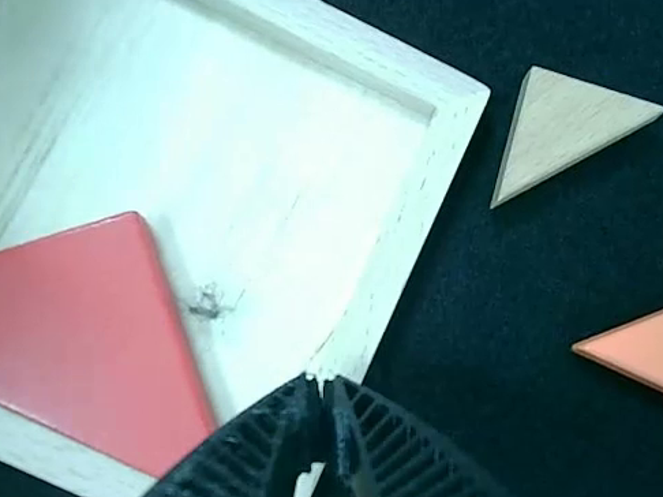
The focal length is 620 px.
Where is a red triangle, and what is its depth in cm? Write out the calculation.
Position in the image: (64, 335)
Endpoints: (28, 243), (94, 448)
Span in the image = √((94 - 28)² + (448 - 243)²) = 215 px
Physical span ≈ 5.0 cm
Depth = focal length · physical span / span in the image = 620 · 5.0 / 215 = 14.4 cm
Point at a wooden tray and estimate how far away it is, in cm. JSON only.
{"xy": [412, 225], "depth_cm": 15.2}
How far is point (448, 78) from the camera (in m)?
0.153
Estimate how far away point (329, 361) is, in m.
0.149
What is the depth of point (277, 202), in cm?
15.2
